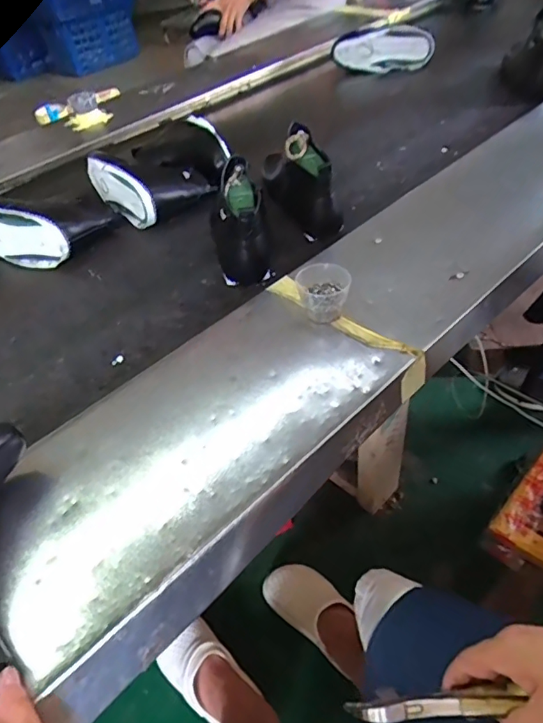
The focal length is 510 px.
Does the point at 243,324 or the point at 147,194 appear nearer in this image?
the point at 243,324

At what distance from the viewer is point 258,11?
1743 millimetres

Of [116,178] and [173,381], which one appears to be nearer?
[173,381]

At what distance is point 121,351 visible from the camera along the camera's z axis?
2.214ft

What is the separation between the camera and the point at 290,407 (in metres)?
0.531

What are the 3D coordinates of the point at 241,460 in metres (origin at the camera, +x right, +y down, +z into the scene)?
(-0.029, 0.097, 0.491)

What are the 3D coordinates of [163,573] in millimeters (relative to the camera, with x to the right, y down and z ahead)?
(-91, 179, 426)

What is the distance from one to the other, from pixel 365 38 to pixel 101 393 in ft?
3.792

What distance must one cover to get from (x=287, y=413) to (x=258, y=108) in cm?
113.0

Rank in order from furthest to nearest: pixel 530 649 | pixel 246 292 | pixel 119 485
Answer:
1. pixel 246 292
2. pixel 119 485
3. pixel 530 649

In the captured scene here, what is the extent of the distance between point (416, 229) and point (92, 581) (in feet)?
1.875

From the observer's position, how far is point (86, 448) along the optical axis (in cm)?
51.8

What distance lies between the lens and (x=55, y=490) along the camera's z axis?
19.23 inches

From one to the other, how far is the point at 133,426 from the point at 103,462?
0.156ft

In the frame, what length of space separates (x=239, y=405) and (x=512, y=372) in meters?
1.232

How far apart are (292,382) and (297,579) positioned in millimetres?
671

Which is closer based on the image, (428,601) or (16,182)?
(428,601)

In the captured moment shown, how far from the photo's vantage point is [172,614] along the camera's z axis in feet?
1.366

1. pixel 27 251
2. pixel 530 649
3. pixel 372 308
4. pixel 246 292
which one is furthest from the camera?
pixel 27 251

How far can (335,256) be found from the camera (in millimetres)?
755

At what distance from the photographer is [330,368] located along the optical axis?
0.563m

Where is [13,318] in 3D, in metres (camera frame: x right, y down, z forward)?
(-0.386, -0.065, 0.760)

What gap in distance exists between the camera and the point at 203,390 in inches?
21.81
